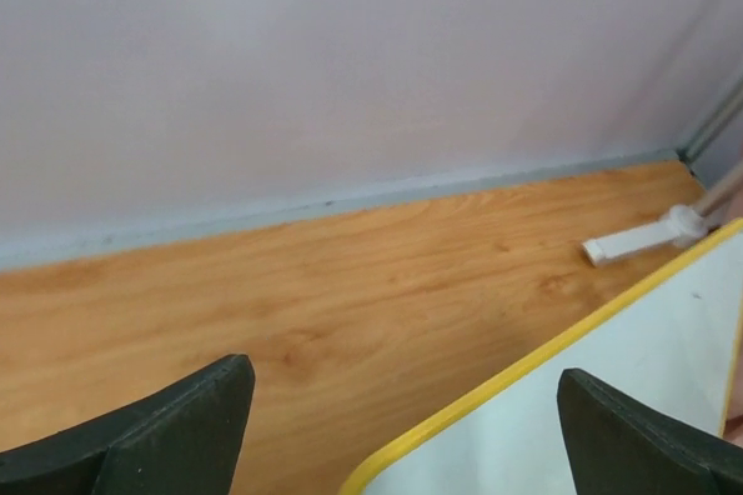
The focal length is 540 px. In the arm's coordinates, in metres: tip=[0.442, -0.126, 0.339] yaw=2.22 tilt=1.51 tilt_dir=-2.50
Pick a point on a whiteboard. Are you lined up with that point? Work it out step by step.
Whiteboard: pixel (463, 490)
Where the gripper would land if lowered straight down: (367, 460)
Gap right in the picture ≈ 0.049 m
Gap up in the picture ≈ 0.005 m (measured in the arm's xy plane; from this camera angle, the point appears below the landing spot)
Picture right, in the arm's axes = (cos(yaw), sin(yaw)) = (cos(2.22), sin(2.22)) = (-0.605, 0.797)
Picture up, in the arm's axes = (-sin(yaw), cos(yaw)) = (-0.797, -0.605)
Move = gap right × picture right + gap up × picture up = 0.049 × (-0.605, 0.797) + 0.005 × (-0.797, -0.605) = (-0.034, 0.036) m
New position = tip + move = (0.442, -0.126) + (-0.034, 0.036) = (0.408, -0.090) m
Length of the move = √((-0.034)² + 0.036²) = 0.050 m
Lined up (within 0.02 m)? 0.050 ≥ 0.02, so no
